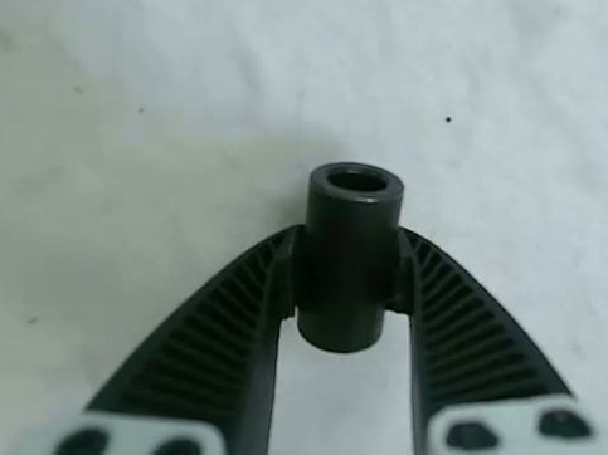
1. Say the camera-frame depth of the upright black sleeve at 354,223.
approximately 4.4 inches
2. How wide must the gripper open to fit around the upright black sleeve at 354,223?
approximately 0.8 inches
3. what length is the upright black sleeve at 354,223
approximately 1.6 inches
